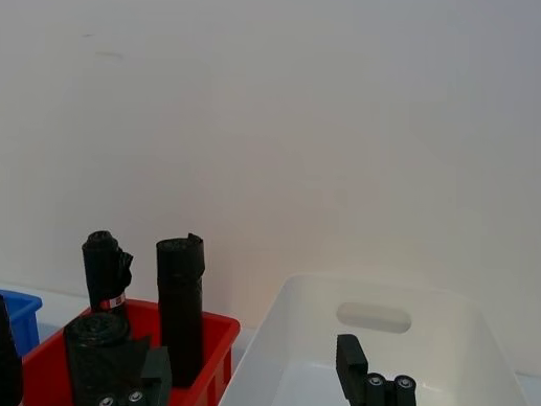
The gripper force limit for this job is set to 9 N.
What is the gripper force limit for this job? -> The gripper force limit is 9 N.
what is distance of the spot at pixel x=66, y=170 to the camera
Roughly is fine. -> 56 cm
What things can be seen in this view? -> Black rolls, three plastic bins, gripper fingers, a wall.
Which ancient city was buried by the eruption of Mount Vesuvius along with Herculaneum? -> Pompeii was buried by the eruption along with Herculaneum.
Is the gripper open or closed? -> It is open.
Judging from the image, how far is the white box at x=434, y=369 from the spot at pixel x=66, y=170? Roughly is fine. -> 53 cm
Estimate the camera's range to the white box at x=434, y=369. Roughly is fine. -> 44 cm
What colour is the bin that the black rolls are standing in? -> The bin holding the black rolls is red.
